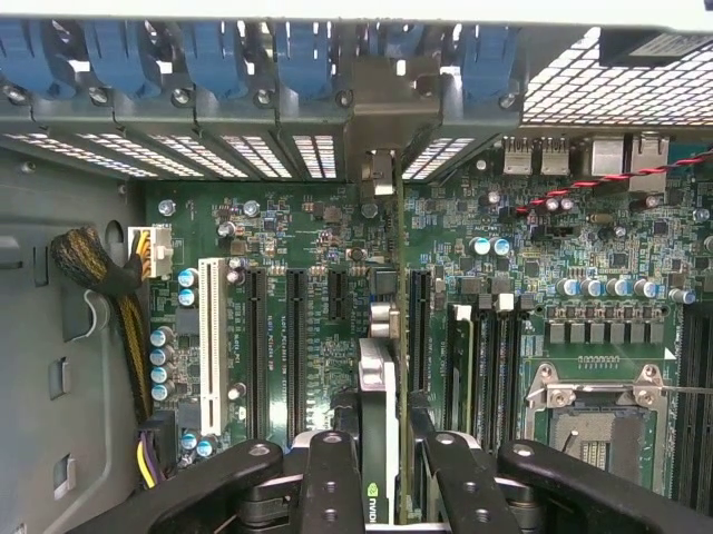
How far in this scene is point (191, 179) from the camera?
0.21 metres

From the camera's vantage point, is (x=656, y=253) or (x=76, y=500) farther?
(x=656, y=253)

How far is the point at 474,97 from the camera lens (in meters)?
0.11

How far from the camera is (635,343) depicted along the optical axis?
227 millimetres

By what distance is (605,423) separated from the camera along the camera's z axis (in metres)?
0.23

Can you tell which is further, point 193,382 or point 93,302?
point 193,382

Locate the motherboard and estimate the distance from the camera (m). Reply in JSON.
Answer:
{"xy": [280, 223], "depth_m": 0.219}

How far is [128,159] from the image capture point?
0.16 m

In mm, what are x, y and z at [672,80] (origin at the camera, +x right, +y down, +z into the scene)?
(99, -60, 135)

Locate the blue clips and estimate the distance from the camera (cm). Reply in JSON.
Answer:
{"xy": [224, 57], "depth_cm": 9.5}

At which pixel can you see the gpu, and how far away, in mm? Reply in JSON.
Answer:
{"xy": [379, 379], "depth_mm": 141}

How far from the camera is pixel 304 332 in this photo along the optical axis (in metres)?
0.22

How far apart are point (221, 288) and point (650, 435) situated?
0.24 metres

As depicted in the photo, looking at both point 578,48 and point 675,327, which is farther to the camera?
point 675,327

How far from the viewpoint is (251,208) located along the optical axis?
0.717 ft

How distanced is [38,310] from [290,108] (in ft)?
0.38

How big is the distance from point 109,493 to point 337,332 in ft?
0.42

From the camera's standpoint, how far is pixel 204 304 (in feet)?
0.68

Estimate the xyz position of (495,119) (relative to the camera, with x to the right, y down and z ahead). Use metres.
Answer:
(0.036, -0.039, 0.111)

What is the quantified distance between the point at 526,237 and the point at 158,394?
0.658 feet
